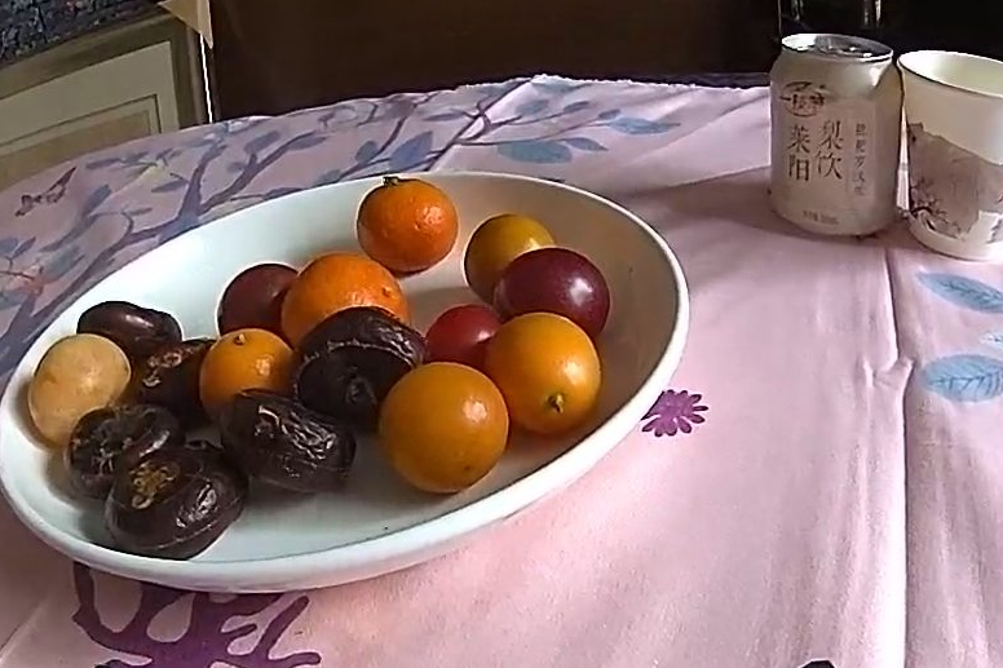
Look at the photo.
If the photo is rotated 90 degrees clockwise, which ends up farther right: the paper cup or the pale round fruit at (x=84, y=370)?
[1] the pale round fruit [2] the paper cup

2

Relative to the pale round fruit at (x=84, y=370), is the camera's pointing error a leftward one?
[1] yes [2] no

2

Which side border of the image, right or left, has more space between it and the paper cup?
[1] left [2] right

1

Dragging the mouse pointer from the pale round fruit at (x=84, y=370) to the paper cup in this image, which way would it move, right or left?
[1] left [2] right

2

